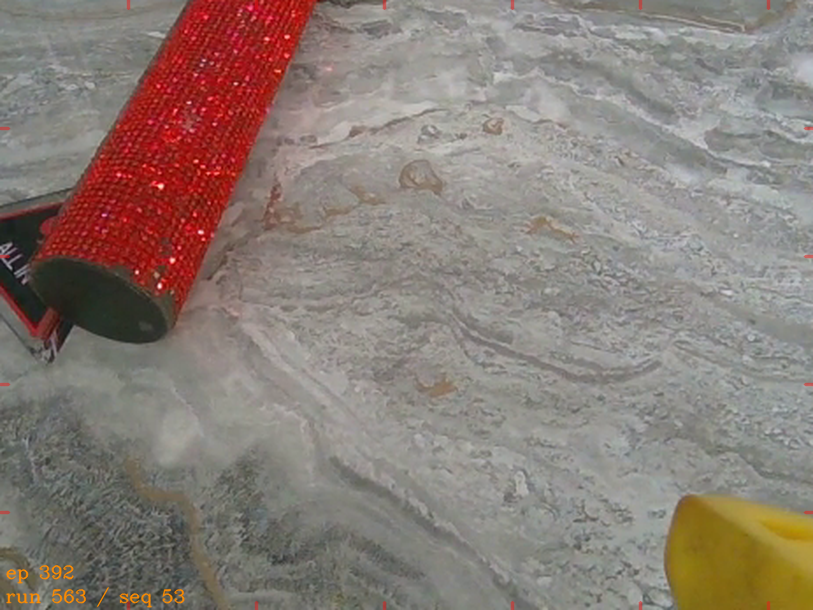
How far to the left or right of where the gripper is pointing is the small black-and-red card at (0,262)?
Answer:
Left: 9.4 cm.
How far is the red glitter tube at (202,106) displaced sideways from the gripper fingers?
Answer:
Left: 3.3 cm.
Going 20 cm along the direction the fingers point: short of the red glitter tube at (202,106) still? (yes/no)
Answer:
No.
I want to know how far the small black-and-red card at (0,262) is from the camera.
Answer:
20.5 cm.
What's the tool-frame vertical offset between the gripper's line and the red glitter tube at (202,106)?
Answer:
Up: 3.2 cm.
